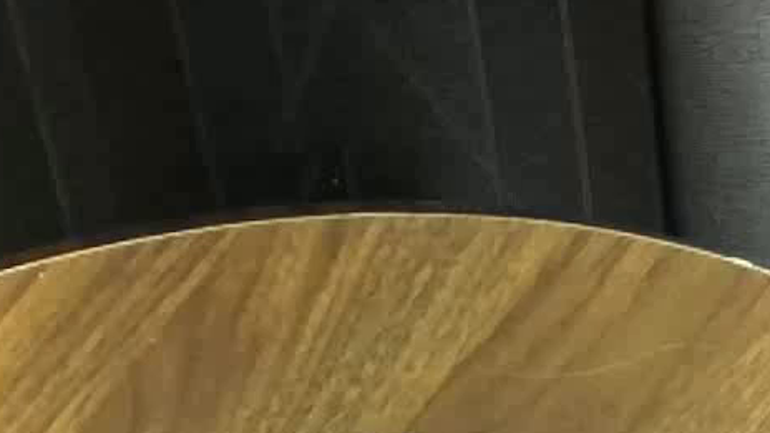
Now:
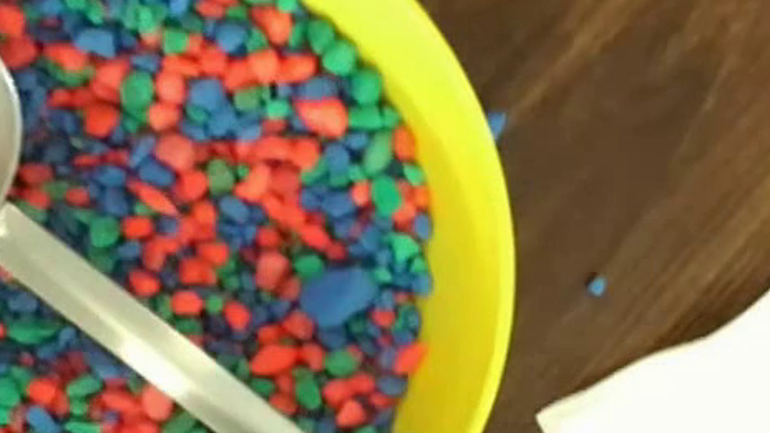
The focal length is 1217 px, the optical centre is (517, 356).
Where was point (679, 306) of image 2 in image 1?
out of view
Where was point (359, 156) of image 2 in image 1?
out of view
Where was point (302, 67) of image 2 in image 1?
out of view
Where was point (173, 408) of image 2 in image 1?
out of view
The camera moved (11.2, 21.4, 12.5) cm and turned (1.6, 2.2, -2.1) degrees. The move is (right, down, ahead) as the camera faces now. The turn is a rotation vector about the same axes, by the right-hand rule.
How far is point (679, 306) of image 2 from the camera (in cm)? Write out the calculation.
Same point in image 1: out of view, so can't triangulate
Estimated depth ≈ 35.5 cm
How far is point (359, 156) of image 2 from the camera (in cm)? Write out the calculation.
Same point in image 1: out of view, so can't triangulate
Estimated depth ≈ 27.3 cm
